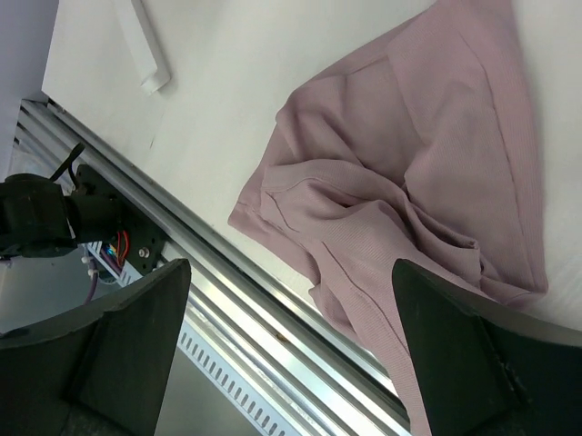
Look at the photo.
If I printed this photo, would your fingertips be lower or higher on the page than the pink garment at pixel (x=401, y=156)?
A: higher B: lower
B
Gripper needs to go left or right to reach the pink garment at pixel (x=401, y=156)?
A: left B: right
B
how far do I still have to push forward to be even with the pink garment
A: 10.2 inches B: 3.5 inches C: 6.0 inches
C
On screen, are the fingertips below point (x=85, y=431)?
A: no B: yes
A
